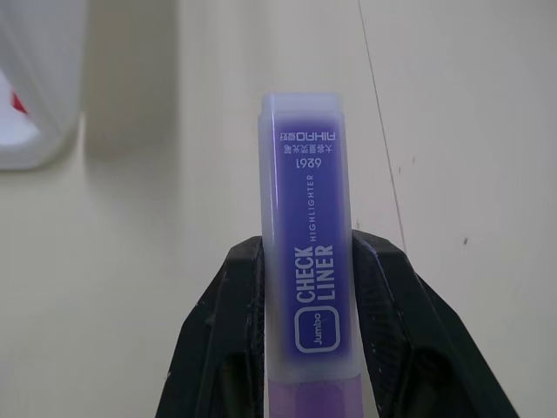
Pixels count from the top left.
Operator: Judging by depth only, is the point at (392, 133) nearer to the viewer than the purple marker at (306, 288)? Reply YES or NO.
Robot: NO.
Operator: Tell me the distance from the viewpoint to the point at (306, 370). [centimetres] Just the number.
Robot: 8
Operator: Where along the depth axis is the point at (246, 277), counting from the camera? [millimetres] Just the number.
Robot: 72
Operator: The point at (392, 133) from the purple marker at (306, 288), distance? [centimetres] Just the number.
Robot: 16
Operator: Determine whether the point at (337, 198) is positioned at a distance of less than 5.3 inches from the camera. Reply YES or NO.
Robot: YES.
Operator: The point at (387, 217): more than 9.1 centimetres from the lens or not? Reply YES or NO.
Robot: YES.
